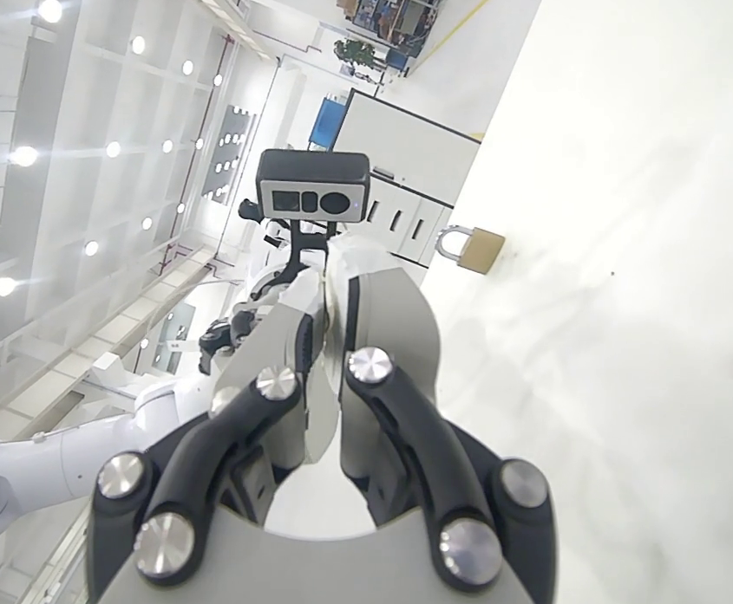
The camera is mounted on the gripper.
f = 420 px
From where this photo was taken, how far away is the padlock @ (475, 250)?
That's 457mm.
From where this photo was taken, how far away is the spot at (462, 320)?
That's 489mm.
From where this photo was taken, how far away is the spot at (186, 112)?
That's 5610mm.
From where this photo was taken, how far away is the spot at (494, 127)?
That's 571mm.
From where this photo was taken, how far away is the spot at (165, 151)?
That's 5464mm.
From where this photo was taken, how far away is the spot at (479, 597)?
That's 60mm.
